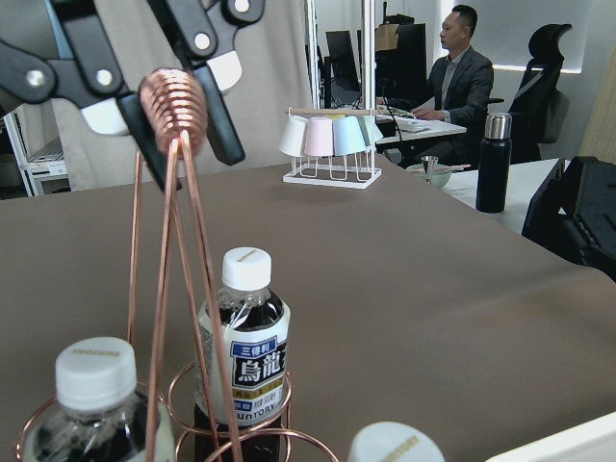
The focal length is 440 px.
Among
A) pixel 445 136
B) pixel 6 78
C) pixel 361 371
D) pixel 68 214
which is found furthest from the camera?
pixel 445 136

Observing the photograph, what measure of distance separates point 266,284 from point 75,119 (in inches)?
65.99

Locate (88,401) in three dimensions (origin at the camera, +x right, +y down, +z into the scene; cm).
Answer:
(-8.8, 6.8, 17.6)

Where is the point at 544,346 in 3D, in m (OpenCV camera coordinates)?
(0.269, 0.134, 0.508)

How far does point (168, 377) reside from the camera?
0.504 m

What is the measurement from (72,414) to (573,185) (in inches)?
34.19

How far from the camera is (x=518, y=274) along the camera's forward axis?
658 millimetres

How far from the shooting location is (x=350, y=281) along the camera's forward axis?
67.2cm

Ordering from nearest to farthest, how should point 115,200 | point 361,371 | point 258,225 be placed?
point 361,371, point 258,225, point 115,200

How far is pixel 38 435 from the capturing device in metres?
0.186

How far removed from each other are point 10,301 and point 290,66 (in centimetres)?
141.1

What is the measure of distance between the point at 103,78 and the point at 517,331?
20.93 inches

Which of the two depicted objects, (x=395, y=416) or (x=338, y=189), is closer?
(x=395, y=416)

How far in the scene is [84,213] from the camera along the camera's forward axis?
3.425 feet

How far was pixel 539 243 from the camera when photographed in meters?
0.778

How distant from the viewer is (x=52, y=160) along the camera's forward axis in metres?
1.741

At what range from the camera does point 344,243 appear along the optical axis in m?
0.794

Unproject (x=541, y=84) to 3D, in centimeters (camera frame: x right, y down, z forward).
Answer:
(128.4, -80.4, 245.6)

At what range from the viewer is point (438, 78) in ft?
8.550

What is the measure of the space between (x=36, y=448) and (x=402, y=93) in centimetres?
211.5

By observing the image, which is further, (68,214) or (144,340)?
(68,214)

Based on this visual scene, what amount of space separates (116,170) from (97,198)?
2.202 feet

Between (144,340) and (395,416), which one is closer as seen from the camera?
(395,416)
